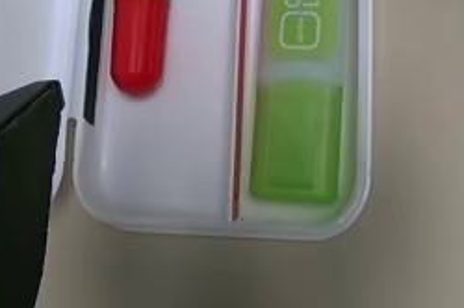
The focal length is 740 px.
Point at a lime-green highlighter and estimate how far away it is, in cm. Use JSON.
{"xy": [307, 49], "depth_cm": 22.3}
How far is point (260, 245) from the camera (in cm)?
21.6
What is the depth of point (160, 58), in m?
0.23
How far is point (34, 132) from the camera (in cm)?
11.2
